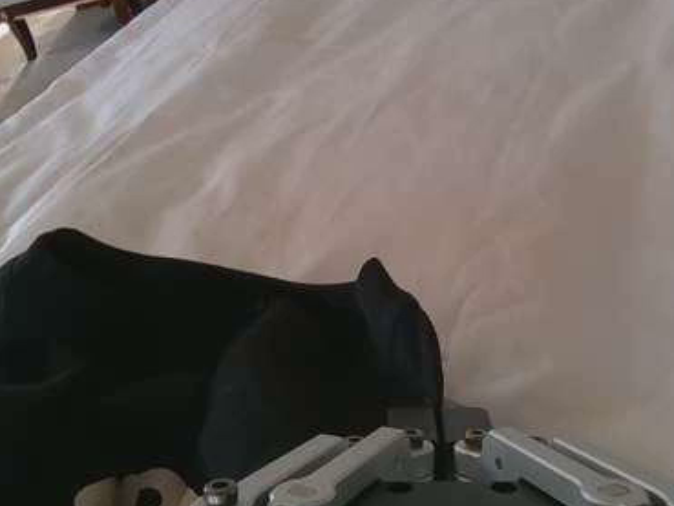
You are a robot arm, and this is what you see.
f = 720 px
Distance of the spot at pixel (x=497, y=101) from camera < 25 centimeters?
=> no
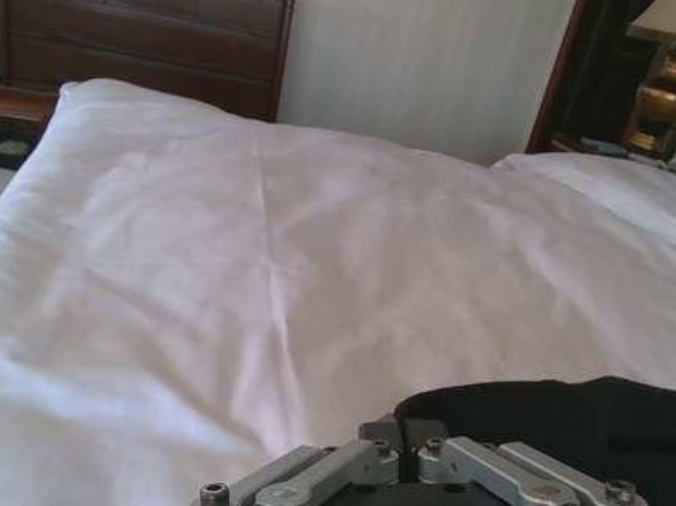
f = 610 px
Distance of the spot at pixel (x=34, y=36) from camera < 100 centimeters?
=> no
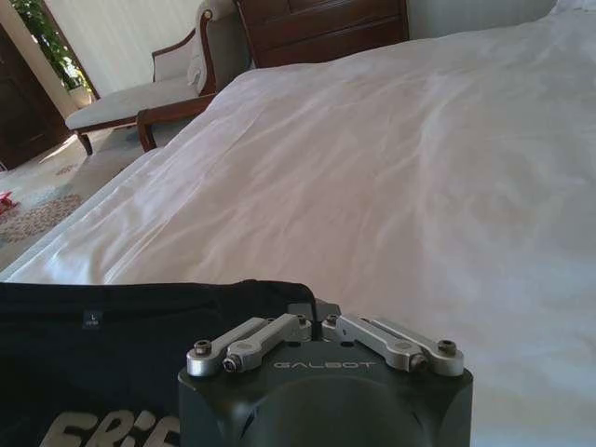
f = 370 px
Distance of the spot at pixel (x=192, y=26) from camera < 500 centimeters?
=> yes
